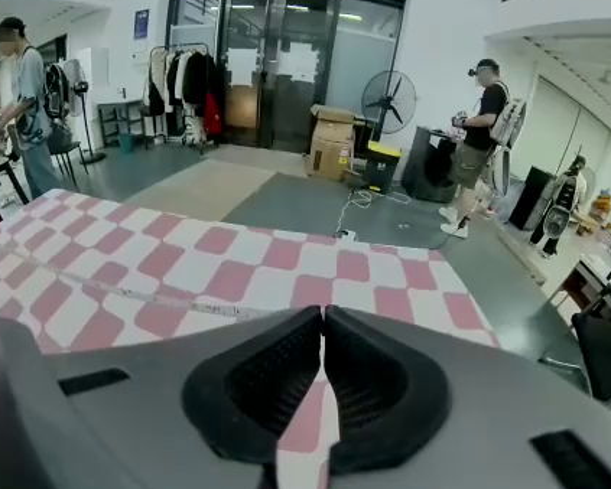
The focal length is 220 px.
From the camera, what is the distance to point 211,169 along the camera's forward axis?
2458 millimetres

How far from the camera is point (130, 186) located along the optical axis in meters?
1.98

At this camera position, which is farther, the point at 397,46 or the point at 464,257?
the point at 397,46

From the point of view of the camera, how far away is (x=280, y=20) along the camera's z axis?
6.545ft

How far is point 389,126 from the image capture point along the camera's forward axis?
2.36 metres

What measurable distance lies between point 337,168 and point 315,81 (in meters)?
1.36

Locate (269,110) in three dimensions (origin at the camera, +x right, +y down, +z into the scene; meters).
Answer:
(-0.570, -1.948, 2.821)

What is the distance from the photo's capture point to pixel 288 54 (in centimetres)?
228.7

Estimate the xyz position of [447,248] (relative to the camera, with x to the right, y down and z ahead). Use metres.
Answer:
(1.302, 0.080, 1.805)

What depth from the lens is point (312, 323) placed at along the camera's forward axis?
0.10 m

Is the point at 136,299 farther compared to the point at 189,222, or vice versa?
the point at 189,222

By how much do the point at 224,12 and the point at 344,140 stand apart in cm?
261.0

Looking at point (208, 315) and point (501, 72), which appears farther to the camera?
point (501, 72)

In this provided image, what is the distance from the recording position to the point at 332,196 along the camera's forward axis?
2.24 metres

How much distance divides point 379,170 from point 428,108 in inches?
49.27

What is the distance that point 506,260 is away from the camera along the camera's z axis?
1.77m

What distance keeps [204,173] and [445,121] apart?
3.23 m
